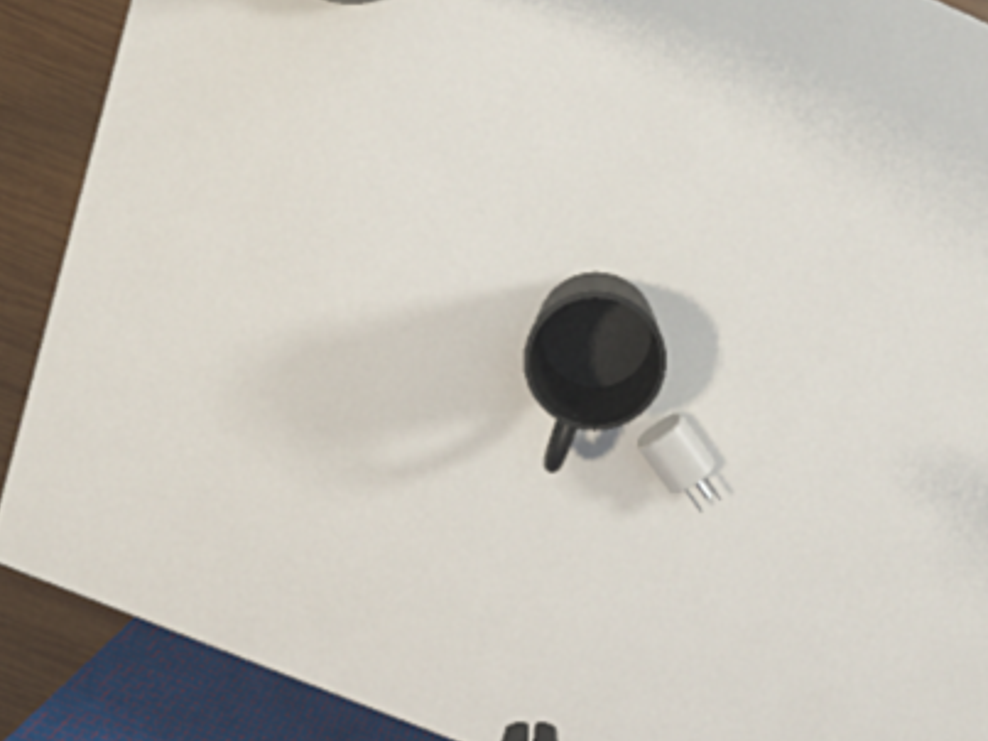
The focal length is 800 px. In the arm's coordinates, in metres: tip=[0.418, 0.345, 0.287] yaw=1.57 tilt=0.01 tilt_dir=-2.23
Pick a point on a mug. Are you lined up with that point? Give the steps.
Mug: pixel (592, 359)
Going straight down, the gripper lands at: (579, 344)
Gap right in the image: about 0.007 m
Gap up in the image: about -0.009 m
Image right, in the arm's axes = (cos(yaw), sin(yaw)) = (cos(1.57), sin(1.57)) = (0.001, 1.000)
Image up, in the arm's axes = (-sin(yaw), cos(yaw)) = (-1.000, 0.001)
Move = gap right * image right + gap up * image up = 0.007 * (0.001, 1.000) + (-0.009) * (-1.000, 0.001) = (0.009, 0.007) m
New position = tip + move = (0.418, 0.345) + (0.009, 0.007) = (0.427, 0.352) m
Distance to move = sqrt(0.009^2 + 0.007^2) = 0.011 m
Lined up (within 0.02 m)? 0.011 < 0.02, so yes
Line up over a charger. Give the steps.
Charger: pixel (677, 457)
Going straight down, the gripper lands at: (579, 344)
Gap right in the image: about 0.053 m
Gap up in the image: about -0.058 m
Image right, in the arm's axes = (cos(yaw), sin(yaw)) = (cos(1.57), sin(1.57)) = (0.001, 1.000)
Image up, in the arm's axes = (-sin(yaw), cos(yaw)) = (-1.000, 0.001)
Move = gap right * image right + gap up * image up = 0.053 * (0.001, 1.000) + (-0.058) * (-1.000, 0.001) = (0.058, 0.053) m
New position = tip + move = (0.418, 0.345) + (0.058, 0.053) = (0.476, 0.398) m
Distance to move = sqrt(0.058^2 + 0.053^2) = 0.079 m
Lined up already (within 0.02 m)? 0.079 >= 0.02, so no
